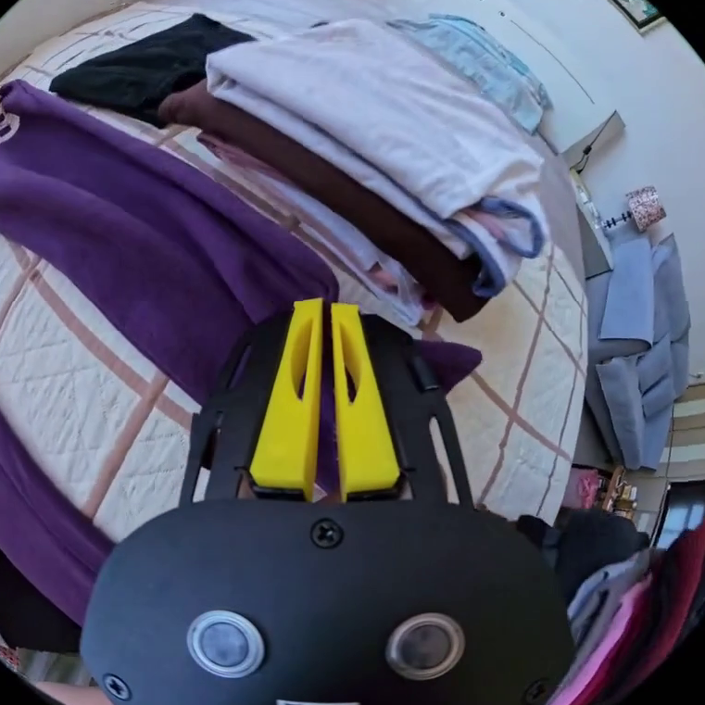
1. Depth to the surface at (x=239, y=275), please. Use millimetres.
161 millimetres
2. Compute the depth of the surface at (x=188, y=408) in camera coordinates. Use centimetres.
16.7 centimetres
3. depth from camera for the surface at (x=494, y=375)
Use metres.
0.307 metres
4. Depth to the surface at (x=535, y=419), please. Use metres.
0.340 metres
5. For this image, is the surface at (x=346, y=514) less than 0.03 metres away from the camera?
no
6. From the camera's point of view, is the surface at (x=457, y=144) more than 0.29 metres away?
no
